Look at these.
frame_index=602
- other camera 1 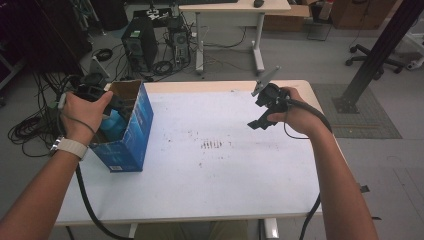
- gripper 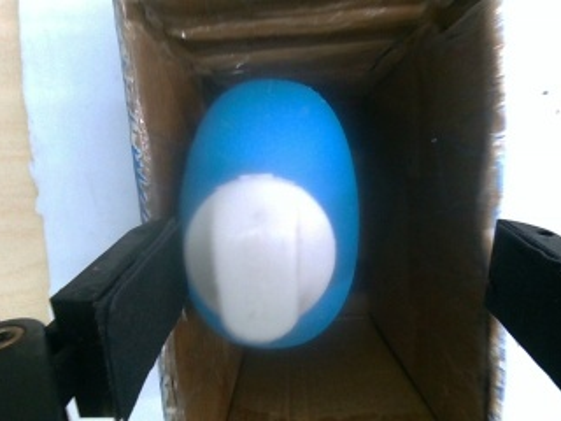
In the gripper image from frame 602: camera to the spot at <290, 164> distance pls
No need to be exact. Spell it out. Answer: eighty-eight millimetres
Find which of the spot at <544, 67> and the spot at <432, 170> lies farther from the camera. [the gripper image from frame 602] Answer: the spot at <544, 67>
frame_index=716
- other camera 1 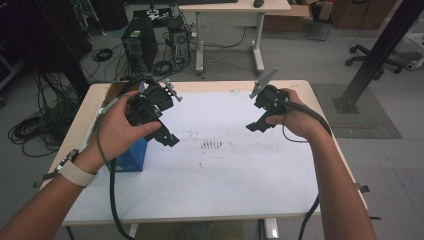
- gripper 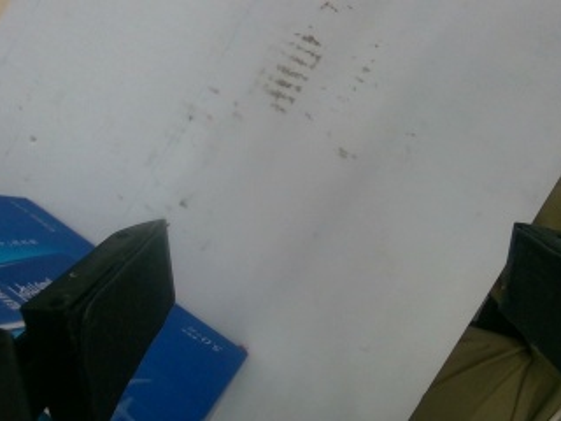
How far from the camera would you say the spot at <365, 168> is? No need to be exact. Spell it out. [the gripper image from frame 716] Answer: three hundred twenty millimetres
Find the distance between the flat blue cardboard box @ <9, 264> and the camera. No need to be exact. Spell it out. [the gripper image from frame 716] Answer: two hundred thirty-six millimetres
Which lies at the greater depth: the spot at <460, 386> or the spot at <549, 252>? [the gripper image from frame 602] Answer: the spot at <460, 386>
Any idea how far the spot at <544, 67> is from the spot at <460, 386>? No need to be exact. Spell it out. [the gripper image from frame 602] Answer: two hundred fifty-six millimetres
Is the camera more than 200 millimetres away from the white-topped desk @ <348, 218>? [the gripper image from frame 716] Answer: yes
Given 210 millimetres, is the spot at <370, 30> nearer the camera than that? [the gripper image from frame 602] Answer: yes
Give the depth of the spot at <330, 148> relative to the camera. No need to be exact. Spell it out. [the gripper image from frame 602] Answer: ninety-six millimetres
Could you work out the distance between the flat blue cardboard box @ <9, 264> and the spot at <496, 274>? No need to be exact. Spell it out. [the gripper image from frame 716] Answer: three hundred forty-nine millimetres
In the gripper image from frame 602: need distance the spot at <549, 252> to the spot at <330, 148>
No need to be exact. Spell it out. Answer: fifty-three millimetres
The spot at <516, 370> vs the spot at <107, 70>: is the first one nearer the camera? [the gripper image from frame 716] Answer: no
